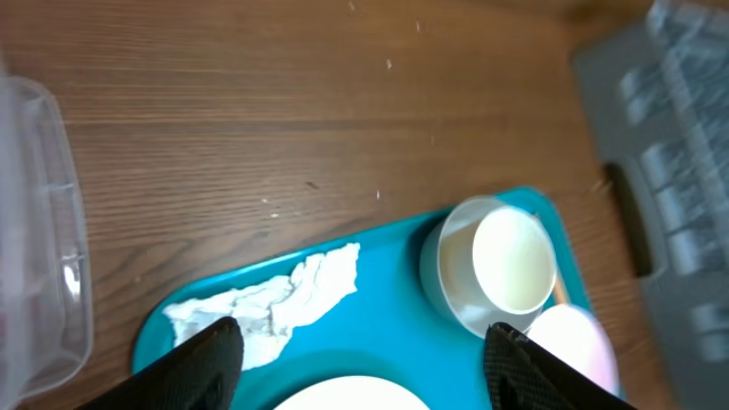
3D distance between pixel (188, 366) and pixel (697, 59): 0.705 metres
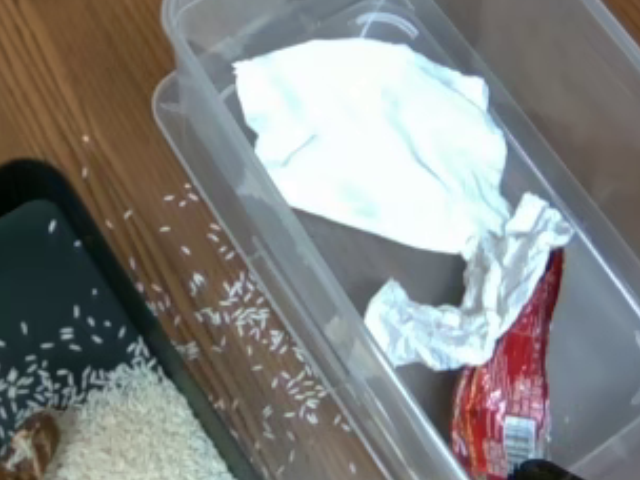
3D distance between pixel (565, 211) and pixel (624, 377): 0.101 metres
